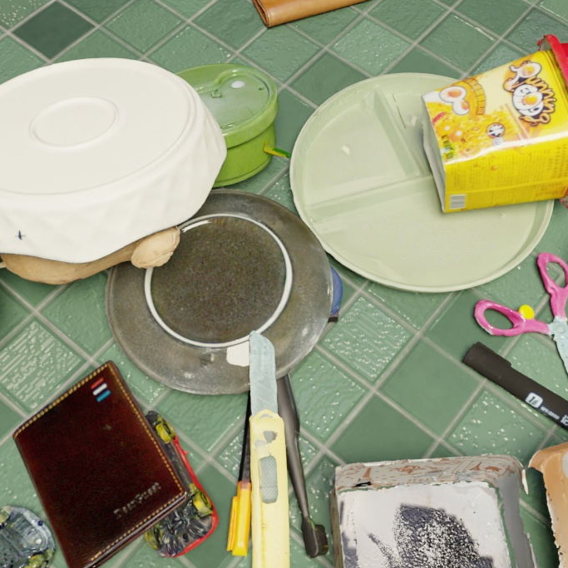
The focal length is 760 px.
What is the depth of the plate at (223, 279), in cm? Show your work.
Edges: (138, 368), (313, 233)
True size across the view ≈ 17.1 cm
Size in the image = √((313 - 138)² + (368 - 233)²) = 221 px
Depth = focal length · true size / size in the image = 760 · 17.1 / 221 = 58.8 cm
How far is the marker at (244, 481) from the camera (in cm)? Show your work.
Edges: (249, 394), (236, 556)
True size across the view ≈ 11.9 cm
Size in the image = √((249 - 236)² + (556 - 394)²) = 163 px
Depth = focal length · true size / size in the image = 760 · 11.9 / 163 = 55.5 cm
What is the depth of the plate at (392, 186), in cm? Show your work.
Edges: (332, 95), (485, 283)
True size across the view ≈ 21.3 cm
Size in the image = √((485 - 332)² + (283 - 95)²) = 242 px
Depth = focal length · true size / size in the image = 760 · 21.3 / 242 = 66.9 cm
